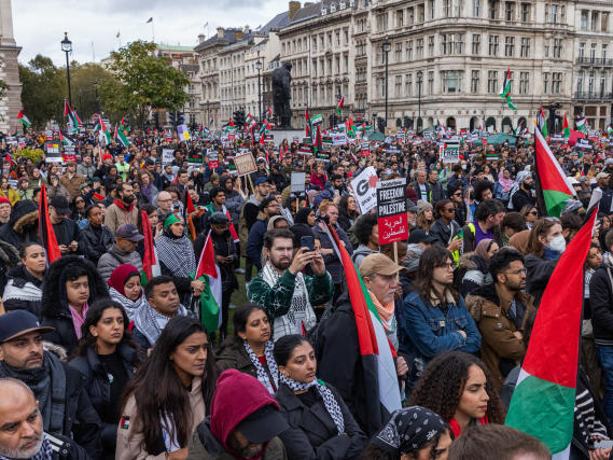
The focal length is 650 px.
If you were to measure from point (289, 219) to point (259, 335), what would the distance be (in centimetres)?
527

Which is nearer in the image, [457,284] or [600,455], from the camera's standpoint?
[600,455]

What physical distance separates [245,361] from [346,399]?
0.67 metres

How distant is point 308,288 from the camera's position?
5.21 m

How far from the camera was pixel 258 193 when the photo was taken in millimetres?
10229

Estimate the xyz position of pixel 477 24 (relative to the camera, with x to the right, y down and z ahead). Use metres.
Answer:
(16.71, -20.09, 63.52)

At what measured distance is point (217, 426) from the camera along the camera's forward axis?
2.69 m

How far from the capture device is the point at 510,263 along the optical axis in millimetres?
5000

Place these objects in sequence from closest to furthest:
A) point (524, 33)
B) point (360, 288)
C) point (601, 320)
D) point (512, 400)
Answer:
point (512, 400)
point (360, 288)
point (601, 320)
point (524, 33)

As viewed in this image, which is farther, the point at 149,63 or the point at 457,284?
the point at 149,63

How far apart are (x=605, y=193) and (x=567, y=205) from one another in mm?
4716

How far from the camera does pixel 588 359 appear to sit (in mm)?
5622

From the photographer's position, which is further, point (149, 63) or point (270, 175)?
point (149, 63)

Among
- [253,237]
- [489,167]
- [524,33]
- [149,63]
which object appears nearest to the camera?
[253,237]

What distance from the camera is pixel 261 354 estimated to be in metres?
4.18

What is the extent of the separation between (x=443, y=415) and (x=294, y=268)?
1.62 meters

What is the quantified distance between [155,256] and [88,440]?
3291mm

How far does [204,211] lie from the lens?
33.1 ft

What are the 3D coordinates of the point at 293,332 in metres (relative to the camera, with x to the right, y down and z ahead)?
(-0.10, 0.79, 4.99)

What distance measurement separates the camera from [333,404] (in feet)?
11.6

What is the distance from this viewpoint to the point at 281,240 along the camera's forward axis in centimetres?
518

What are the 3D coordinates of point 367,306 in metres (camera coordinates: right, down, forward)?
(0.40, 0.50, 4.20)

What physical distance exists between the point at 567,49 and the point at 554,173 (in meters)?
69.6
